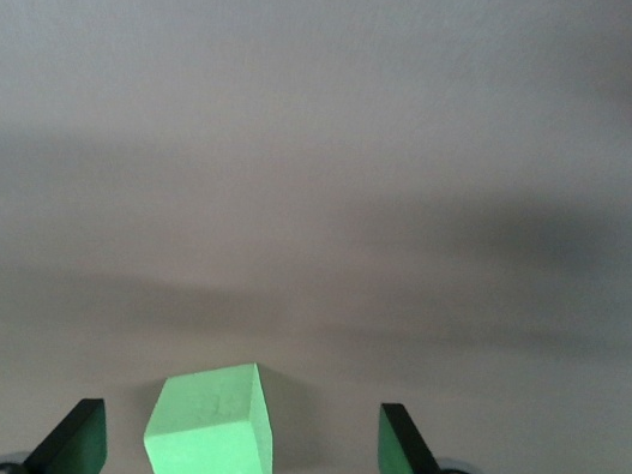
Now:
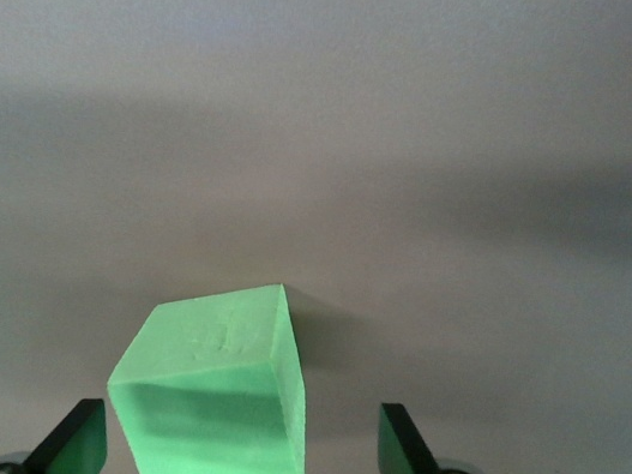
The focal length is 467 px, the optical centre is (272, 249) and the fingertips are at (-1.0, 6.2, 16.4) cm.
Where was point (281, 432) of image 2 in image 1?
[255, 467]
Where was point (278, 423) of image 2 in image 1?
[254, 461]
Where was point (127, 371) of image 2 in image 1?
[156, 428]
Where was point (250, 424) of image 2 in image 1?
[235, 462]
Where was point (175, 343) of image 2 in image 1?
[185, 408]
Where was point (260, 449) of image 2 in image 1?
out of view
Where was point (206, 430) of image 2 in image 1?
[207, 468]
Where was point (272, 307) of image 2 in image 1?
[249, 382]
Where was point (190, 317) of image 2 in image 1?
[193, 388]
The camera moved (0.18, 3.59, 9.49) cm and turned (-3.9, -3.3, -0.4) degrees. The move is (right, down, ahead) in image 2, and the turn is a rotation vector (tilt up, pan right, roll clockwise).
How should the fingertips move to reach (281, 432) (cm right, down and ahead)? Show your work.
Same point in image 1: (255, 467)
Lens distortion: small
With the camera's turn undone = (255, 467) rotated by (3.9, 3.3, 0.4) degrees = (281, 429)
Disparity in y = 429 - 432 = -3 px, too small to triangulate
Estimated depth ≈ 15.7 cm
Right of the camera = (x - centre x) * depth / focal length = (281 - 272) * 15.7 / 467 = 0.3 cm
Down from the camera = (y - centre y) * depth / focal length = (432 - 249) * 15.7 / 467 = 6.2 cm
Offset = (right, down, depth) - fingertips = (0.3, 6.2, 15.7) - (-1.0, 6.2, 16.4) = (1.3, 0.0, -0.7) cm
Between the fingers? yes
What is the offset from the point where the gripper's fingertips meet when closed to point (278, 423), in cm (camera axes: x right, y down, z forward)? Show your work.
Same point in image 1: (254, 461)
Lens distortion: small
With the camera's turn undone = (254, 461) rotated by (3.9, 3.3, 0.4) degrees = (280, 424)
Disparity in x = 280 - 278 = 2 px, too small to triangulate
Estimated depth ≈ 15.5 cm
Right of the camera = (x - centre x) * depth / focal length = (278 - 272) * 15.5 / 467 = 0.2 cm
Down from the camera = (y - centre y) * depth / focal length = (423 - 249) * 15.5 / 467 = 5.8 cm
Offset = (right, down, depth) - fingertips = (0.2, 5.8, 15.5) - (-1.0, 6.2, 16.4) = (1.2, -0.4, -0.9) cm
Between the fingers? yes
